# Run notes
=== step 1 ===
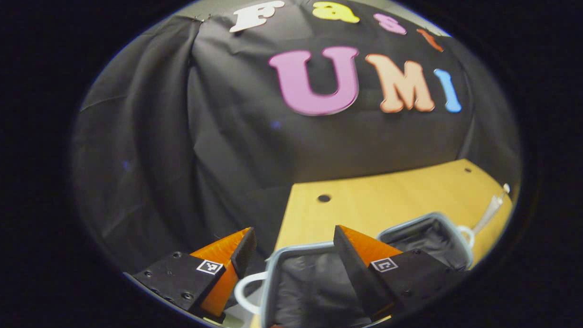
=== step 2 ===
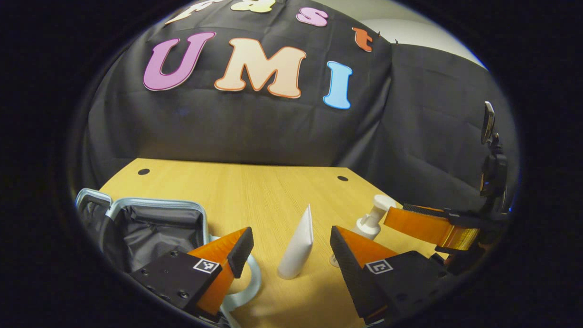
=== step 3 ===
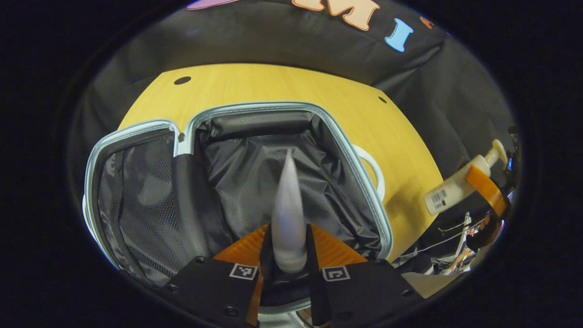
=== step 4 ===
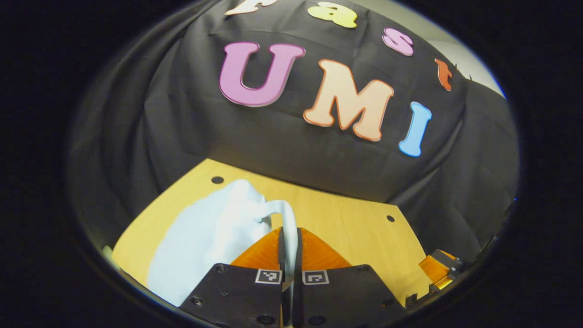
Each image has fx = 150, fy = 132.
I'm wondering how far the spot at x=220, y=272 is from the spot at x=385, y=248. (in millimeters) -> 608 mm
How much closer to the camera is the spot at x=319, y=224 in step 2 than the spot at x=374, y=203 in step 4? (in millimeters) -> 361 mm
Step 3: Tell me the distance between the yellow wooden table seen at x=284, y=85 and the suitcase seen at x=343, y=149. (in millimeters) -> 320 mm
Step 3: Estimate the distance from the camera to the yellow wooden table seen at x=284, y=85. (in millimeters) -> 400 mm
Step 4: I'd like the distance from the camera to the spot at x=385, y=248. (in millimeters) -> 407 mm
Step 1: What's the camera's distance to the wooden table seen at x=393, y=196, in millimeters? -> 461 mm
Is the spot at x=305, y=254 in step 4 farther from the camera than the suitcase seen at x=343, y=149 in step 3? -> No
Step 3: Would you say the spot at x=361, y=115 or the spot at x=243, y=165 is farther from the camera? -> The spot at x=361, y=115
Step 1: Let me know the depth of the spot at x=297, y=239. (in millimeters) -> 379 mm
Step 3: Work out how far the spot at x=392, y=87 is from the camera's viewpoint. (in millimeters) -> 547 mm
